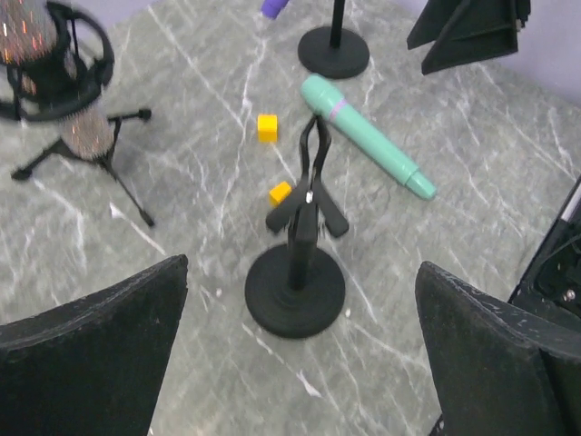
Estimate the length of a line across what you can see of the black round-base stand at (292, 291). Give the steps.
True size ≈ 10.8 cm
Edge pixels: (245, 286), (344, 298)
Apparent size = sqrt((344 - 245)^2 + (298 - 286)^2) = 100 px
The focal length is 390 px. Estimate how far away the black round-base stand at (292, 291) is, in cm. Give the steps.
Distance from the camera = focal length * true size / apparent size = 390 * 10.8 / 100 = 42.1 cm
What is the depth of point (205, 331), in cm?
40.7
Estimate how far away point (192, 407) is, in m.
0.372
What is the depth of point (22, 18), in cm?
22.6
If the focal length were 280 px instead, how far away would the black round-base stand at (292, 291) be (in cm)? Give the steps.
Distance from the camera = focal length * true size / apparent size = 280 * 10.8 / 100 = 30.2 cm
